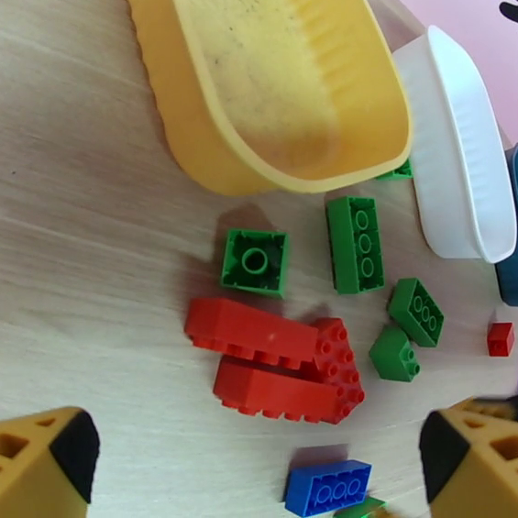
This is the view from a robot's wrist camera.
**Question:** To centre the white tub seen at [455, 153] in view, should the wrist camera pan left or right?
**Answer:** right

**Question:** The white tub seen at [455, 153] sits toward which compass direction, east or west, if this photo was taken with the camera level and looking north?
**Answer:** east

